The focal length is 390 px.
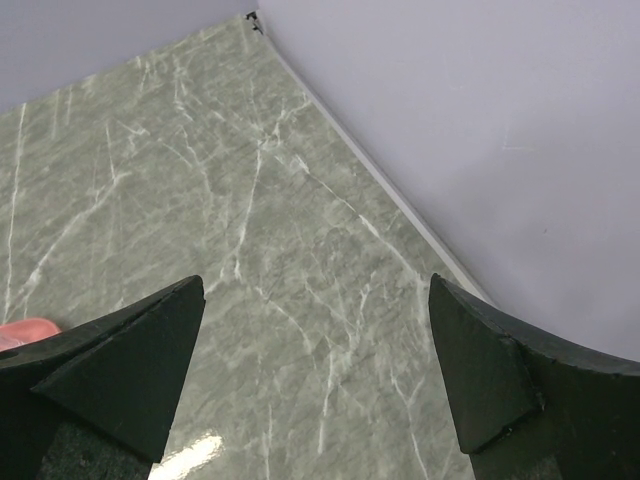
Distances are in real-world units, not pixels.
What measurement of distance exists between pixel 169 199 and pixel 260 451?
0.280 meters

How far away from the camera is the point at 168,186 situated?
17.79 inches

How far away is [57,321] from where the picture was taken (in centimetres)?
38.6

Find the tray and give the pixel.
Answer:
(25, 331)

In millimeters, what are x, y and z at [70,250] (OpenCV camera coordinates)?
(-278, 14, 421)

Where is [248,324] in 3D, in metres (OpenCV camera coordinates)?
(-0.075, 0.083, 0.374)

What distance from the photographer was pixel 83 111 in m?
0.514

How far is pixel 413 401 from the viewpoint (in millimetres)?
336

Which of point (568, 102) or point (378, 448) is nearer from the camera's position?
point (568, 102)

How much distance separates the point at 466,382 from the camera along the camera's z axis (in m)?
0.107

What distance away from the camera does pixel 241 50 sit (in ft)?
1.808

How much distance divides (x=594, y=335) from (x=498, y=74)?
0.701 ft

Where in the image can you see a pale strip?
(396,196)

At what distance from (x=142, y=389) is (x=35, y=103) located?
1.940ft

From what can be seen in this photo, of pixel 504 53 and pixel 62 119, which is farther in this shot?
pixel 62 119

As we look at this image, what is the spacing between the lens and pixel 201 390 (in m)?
0.350

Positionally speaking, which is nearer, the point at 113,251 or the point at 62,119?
the point at 113,251

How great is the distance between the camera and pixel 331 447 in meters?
0.324

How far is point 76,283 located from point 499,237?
0.420 m
